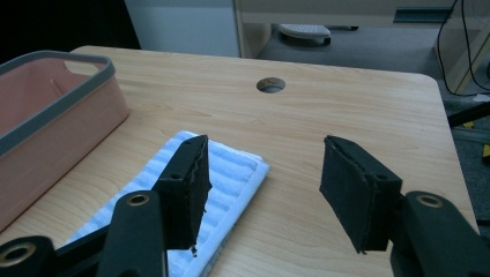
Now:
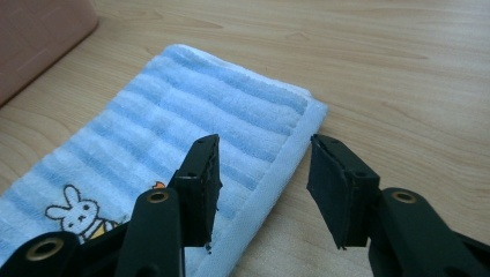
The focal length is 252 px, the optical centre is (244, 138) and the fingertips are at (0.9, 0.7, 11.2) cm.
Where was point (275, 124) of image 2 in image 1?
[240, 176]
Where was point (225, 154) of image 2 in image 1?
[213, 193]
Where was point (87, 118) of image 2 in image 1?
[128, 177]
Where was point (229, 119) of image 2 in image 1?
[215, 174]
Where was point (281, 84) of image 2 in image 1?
[244, 154]
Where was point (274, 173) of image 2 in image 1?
[239, 202]
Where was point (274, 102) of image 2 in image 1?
[240, 164]
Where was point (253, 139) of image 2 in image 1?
[228, 185]
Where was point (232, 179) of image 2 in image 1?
[216, 206]
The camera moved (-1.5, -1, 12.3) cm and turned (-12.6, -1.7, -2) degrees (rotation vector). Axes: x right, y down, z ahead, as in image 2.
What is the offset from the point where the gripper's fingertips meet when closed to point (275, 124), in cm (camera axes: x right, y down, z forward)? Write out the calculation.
In image 1: (240, 176)
Lens distortion: small
With the camera's turn undone = (240, 176) rotated by (12.6, 1.7, 2) degrees = (247, 120)
Disparity in x = 247 - 275 = -28 px
Pixels from centre = 247 - 244 = 3 px
Depth = (focal length · move right - pixels from centre · move ahead) / disparity = (252 · (-1.5) - 3 · 12.3) / (-28) = (-378 - 36.9) / (-28) = -414.9 / (-28) = 14.8 cm
Right of the camera = (x - centre x) · depth / focal length = (275 - 244) · 14.8 / 252 = 1.8 cm
Down from the camera = (y - centre y) · depth / focal length = (124 - 138) · 14.8 / 252 = -0.8 cm
Offset = (right, down, depth) - fingertips = (1.8, -0.8, 14.8) - (0.9, 0.7, 11.2) = (0.9, -1.5, 3.6) cm
Between the fingers? no
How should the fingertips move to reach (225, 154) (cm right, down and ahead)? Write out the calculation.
In image 1: (213, 193)
Lens distortion: small, but the parallax is too slight for a reliable depth
Estimated depth ≈ 14.0 cm
Right of the camera = (x - centre x) · depth / focal length = (225 - 244) · 14.0 / 252 = -1.1 cm
Down from the camera = (y - centre y) · depth / focal length = (154 - 138) · 14.0 / 252 = 0.9 cm
Offset = (right, down, depth) - fingertips = (-1.1, 0.9, 14.0) - (0.9, 0.7, 11.2) = (-2.0, 0.2, 2.8) cm
Between the fingers? no
